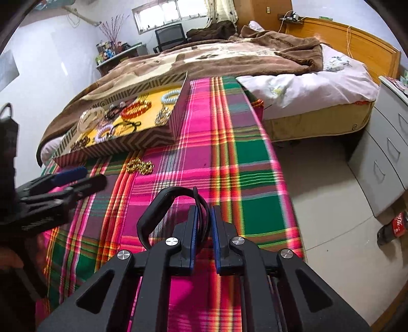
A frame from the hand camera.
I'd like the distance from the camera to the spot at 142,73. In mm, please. 735 millimetres
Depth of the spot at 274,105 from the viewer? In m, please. 0.423 metres
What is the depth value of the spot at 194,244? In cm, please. 7.8 centimetres
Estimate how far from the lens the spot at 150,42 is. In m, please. 1.766 metres
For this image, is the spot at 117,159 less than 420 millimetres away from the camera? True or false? true
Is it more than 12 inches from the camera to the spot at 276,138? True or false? true
